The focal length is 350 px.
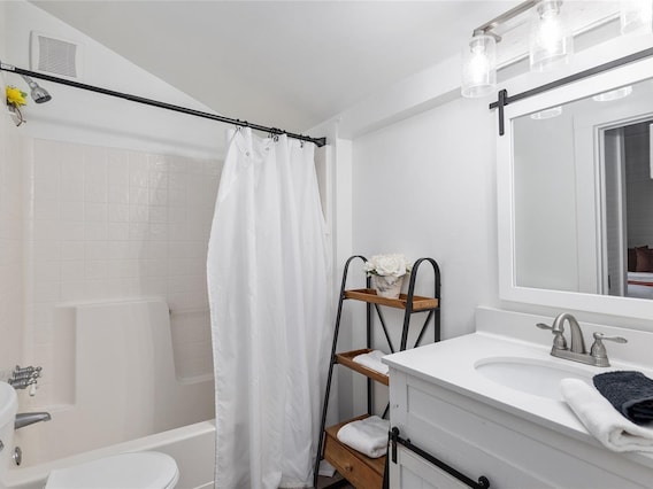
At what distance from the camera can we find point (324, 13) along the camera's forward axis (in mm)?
1439

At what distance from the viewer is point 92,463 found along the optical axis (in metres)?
1.31

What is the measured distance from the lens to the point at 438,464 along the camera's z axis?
3.32 ft

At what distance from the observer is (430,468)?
1.04 meters

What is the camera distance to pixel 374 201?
6.61 ft

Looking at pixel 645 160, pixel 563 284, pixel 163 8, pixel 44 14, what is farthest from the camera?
pixel 44 14

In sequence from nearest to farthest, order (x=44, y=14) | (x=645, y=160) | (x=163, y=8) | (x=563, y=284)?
(x=645, y=160) < (x=563, y=284) < (x=163, y=8) < (x=44, y=14)

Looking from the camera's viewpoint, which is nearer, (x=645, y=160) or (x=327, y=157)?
(x=645, y=160)

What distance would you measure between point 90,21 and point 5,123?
29.2 inches

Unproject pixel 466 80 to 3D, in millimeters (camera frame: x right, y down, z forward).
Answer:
(491, -574, 1221)

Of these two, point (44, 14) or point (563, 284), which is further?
point (44, 14)

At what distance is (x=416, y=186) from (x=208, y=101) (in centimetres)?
148

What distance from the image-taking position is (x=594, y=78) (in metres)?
1.14

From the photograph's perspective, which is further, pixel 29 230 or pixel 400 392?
pixel 29 230

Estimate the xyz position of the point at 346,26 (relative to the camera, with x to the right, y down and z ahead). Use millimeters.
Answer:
(87, -923, 1483)

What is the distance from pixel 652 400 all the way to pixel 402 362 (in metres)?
0.62

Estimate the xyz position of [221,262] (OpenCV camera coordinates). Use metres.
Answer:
(-0.52, 0.09, 1.75)

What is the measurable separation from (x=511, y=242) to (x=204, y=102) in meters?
2.04

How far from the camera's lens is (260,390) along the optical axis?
5.75ft

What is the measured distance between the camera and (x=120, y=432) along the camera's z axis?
2.00m

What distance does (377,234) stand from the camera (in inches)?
78.5

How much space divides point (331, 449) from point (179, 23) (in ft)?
7.08

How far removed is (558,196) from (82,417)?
2.52m
